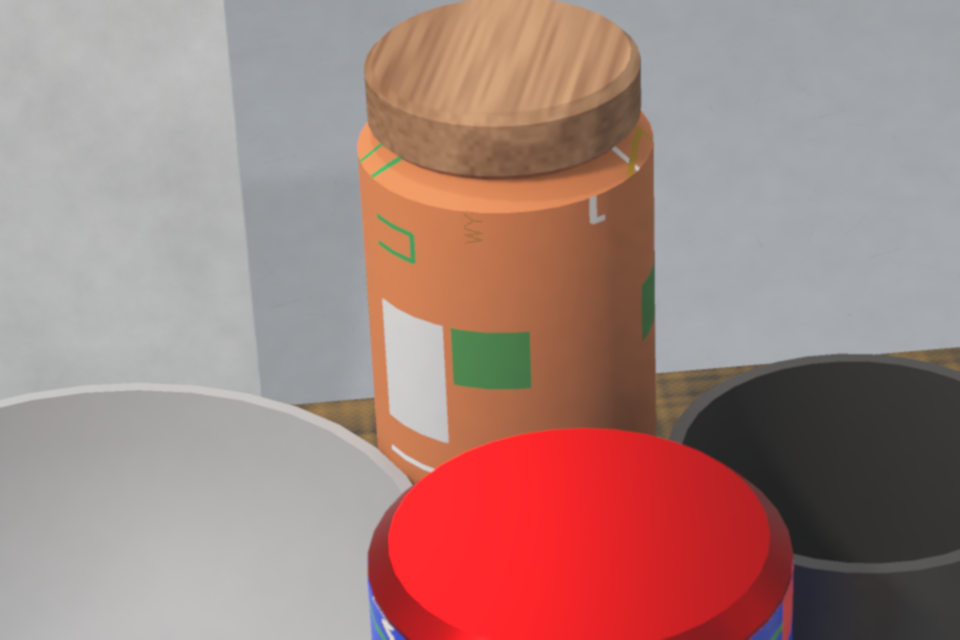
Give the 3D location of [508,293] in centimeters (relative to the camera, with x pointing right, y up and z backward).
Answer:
(0.6, 0.5, -59.4)

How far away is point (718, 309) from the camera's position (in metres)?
2.544

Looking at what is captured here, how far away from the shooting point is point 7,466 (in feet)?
2.174

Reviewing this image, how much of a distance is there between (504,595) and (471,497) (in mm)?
30

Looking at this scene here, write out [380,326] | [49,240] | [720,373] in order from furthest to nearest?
[49,240], [720,373], [380,326]

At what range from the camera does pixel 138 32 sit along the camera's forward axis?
1.778m

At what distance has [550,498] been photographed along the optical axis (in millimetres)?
522

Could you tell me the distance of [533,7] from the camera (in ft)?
2.027

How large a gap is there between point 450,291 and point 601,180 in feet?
0.124

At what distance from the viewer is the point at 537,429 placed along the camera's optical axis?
61.2cm

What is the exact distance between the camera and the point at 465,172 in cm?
58.4

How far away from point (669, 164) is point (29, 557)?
6.991 feet

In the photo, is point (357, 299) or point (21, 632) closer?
point (21, 632)

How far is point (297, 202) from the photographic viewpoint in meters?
2.734

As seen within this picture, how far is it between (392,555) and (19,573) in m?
0.179

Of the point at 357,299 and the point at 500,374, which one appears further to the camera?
the point at 357,299

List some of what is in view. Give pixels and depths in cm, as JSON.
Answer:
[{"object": "jar", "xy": [506, 229], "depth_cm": 58.7}]

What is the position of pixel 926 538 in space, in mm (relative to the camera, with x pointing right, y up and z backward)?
(95, -47, -630)
